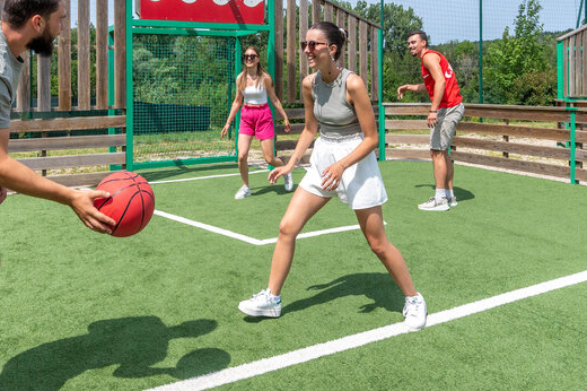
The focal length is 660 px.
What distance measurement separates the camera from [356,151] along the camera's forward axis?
3977 mm

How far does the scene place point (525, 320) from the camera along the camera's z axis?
14.3 ft

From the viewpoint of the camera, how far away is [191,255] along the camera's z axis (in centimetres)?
593

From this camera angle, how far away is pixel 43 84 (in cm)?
1004

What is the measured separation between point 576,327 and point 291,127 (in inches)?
370

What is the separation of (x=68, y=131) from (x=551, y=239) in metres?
7.19

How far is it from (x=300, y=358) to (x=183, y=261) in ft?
7.43

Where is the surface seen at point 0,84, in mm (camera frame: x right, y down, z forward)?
(-1106, -420, 2380)

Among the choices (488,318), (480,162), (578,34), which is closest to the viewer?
(488,318)

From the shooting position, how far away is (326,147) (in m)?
4.23

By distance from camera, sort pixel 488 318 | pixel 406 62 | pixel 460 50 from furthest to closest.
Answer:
pixel 406 62 → pixel 460 50 → pixel 488 318

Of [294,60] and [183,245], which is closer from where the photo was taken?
[183,245]

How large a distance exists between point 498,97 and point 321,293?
3285cm

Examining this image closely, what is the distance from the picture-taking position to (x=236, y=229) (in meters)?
7.02

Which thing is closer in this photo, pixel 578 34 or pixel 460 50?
pixel 578 34

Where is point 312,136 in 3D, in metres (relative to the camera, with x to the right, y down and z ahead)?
(0.12, -0.41, 4.56)

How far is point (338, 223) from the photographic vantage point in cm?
730

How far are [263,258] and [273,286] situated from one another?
157 cm

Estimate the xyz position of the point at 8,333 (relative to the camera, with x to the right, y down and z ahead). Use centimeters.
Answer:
(-178, 86, 403)

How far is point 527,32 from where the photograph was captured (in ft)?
138

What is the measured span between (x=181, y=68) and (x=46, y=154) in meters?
3.86

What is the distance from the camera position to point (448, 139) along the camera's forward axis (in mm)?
8405

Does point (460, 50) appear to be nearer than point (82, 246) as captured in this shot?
No
